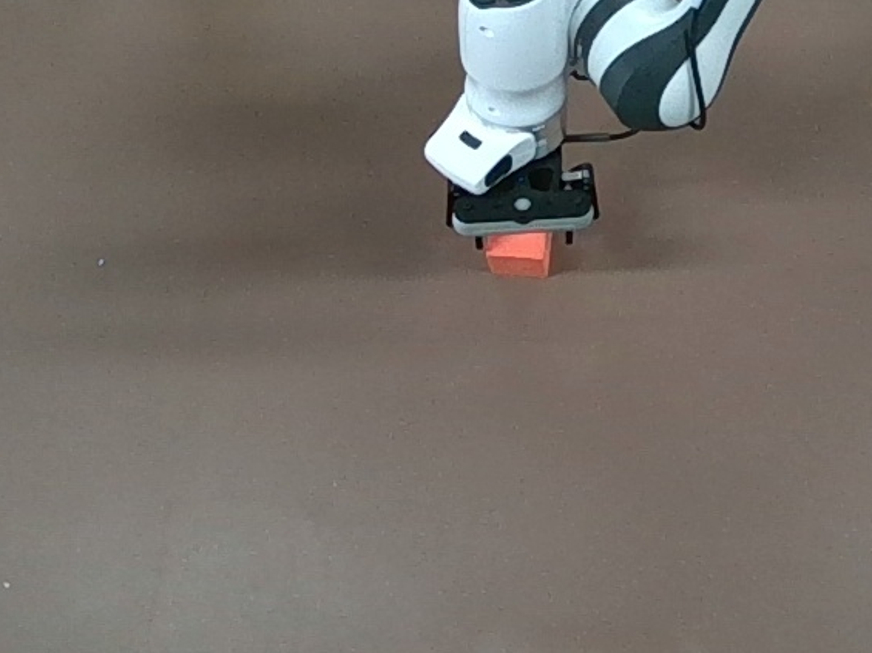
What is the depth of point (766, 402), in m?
1.06
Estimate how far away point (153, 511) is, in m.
1.03
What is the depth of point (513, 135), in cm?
85.5
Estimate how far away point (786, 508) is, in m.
1.02
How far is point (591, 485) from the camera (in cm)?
103.7
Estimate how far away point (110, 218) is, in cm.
115.3
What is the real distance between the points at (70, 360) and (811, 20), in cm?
92.5
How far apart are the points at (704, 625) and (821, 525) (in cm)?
15.4
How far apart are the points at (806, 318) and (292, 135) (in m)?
0.62
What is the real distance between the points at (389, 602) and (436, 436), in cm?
16.7
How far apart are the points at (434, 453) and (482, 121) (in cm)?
38.6
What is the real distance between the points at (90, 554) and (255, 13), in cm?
63.6
